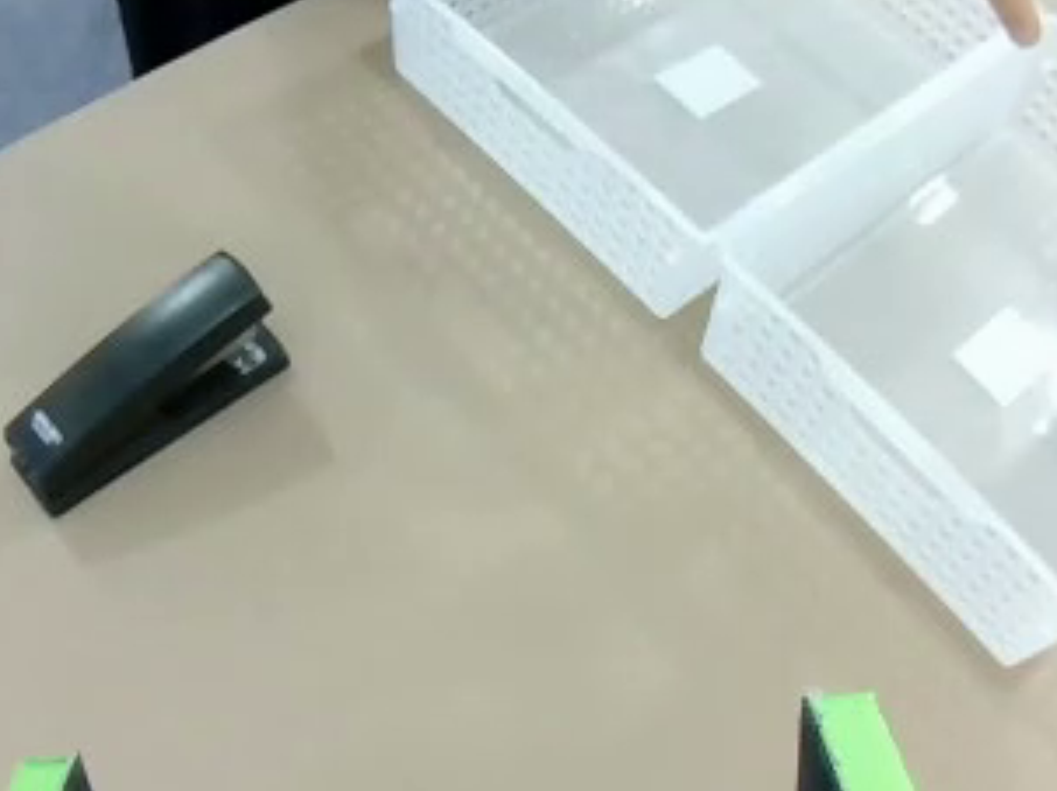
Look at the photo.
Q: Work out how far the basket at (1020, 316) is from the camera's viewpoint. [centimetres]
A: Roughly 56.7 centimetres.
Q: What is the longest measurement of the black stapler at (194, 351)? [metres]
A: 0.115 metres end to end.
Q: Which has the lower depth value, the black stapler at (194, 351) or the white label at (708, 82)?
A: It looks like the black stapler is nearer.
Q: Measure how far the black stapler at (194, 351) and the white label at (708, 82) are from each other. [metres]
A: Roughly 0.328 metres.
